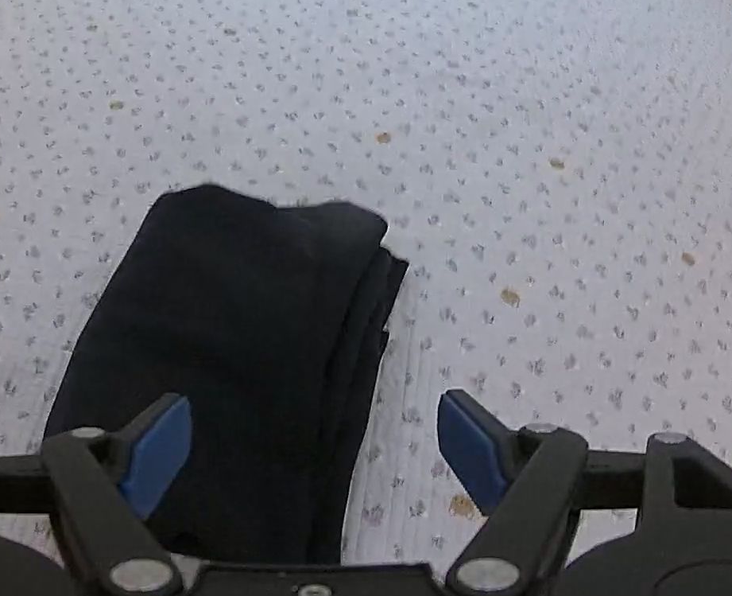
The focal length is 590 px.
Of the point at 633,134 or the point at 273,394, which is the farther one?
the point at 633,134

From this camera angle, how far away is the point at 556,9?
1040 mm

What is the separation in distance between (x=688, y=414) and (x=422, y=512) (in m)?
0.321

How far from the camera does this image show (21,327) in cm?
51.5

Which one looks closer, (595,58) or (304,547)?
(304,547)

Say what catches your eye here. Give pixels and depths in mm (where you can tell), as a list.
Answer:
- folded dark garment (239,340)
- bed (470,62): 880 mm

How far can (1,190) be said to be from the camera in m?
0.609

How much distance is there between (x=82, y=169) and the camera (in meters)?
0.647

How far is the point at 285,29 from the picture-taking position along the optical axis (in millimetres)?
872

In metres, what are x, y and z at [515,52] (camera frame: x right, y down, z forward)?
(0.259, -0.409, 0.918)

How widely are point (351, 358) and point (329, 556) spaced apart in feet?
0.522

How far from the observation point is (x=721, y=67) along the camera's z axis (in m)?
1.043

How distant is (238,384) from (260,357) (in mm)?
28

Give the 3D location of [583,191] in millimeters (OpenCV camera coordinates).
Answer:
(292, -138, 744)

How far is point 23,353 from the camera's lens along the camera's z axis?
19.69 inches

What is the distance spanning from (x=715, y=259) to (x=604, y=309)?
233mm

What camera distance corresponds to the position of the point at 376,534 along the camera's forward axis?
17.65 inches

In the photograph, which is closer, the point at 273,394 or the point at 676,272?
the point at 273,394
